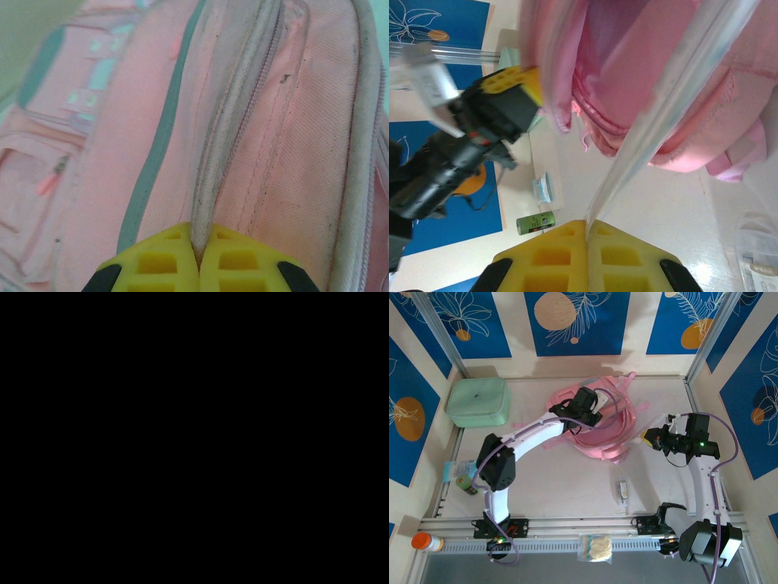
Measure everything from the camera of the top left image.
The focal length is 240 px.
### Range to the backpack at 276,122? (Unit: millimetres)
approximately 98 millimetres

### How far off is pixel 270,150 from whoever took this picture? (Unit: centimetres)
approximately 9.7 centimetres

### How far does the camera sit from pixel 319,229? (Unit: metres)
approximately 0.083 metres

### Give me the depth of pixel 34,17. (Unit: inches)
approximately 13.6 inches

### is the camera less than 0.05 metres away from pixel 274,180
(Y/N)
N

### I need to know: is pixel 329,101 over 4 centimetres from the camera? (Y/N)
Y

